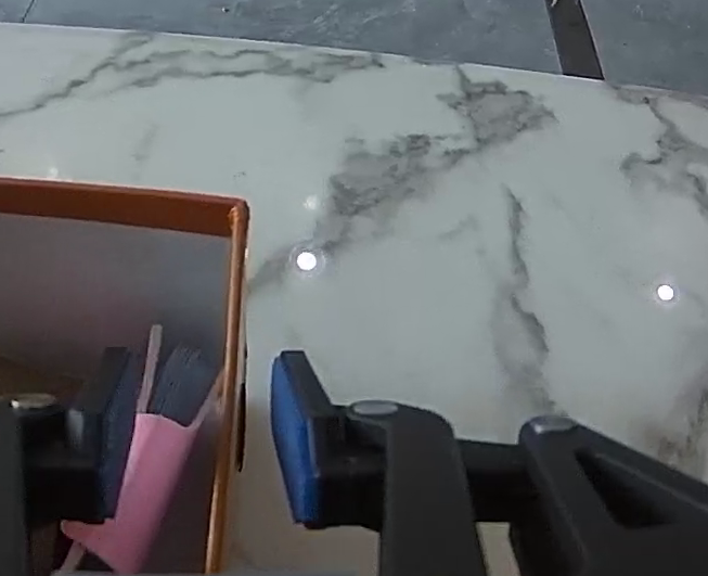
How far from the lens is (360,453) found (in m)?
0.098

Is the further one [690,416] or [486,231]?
[486,231]

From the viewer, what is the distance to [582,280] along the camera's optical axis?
0.349m

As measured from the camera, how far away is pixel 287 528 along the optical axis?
275mm

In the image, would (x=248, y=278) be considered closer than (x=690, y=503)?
No

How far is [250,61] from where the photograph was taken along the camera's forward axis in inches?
15.78

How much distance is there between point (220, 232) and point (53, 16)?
949 mm

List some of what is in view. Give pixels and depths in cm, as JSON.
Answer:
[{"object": "marble table", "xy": [546, 205], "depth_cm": 37.1}, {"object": "box wall", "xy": [234, 314], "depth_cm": 18.3}]

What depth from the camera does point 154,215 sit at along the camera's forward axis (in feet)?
0.665

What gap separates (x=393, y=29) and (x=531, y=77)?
2.244ft

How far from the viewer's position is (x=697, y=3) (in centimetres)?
120.9

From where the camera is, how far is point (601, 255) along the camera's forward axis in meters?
0.359

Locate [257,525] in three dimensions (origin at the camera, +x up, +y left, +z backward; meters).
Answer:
(-0.083, 0.031, -0.273)

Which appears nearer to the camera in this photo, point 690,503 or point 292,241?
point 690,503

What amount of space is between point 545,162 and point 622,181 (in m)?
0.041

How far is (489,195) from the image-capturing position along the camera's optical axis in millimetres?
370

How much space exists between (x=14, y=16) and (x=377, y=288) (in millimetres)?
895

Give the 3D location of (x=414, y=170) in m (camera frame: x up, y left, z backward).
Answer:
(0.053, -0.028, -0.372)
